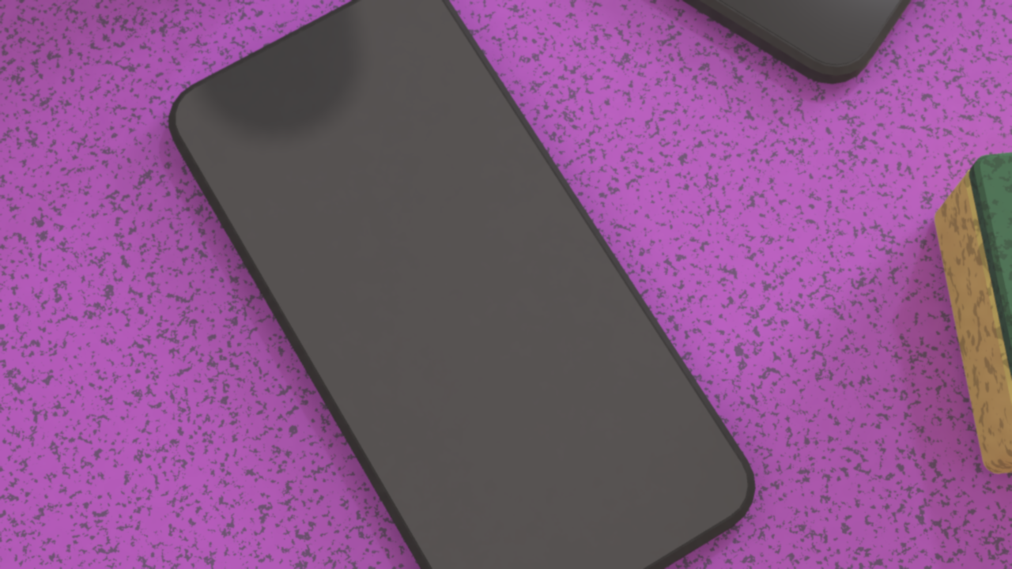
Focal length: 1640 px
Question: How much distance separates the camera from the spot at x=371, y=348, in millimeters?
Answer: Seen from the camera, the spot at x=371, y=348 lies at a depth of 364 millimeters.

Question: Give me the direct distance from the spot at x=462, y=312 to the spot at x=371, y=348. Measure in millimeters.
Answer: Between the spot at x=462, y=312 and the spot at x=371, y=348, the distance is 22 millimeters.

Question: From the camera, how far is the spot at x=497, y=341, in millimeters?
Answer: Seen from the camera, the spot at x=497, y=341 lies at a depth of 365 millimeters.

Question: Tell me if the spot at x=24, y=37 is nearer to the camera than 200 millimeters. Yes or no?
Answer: no

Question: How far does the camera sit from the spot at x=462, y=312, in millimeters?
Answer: As far as I can tell, the spot at x=462, y=312 is 367 millimeters from the camera.

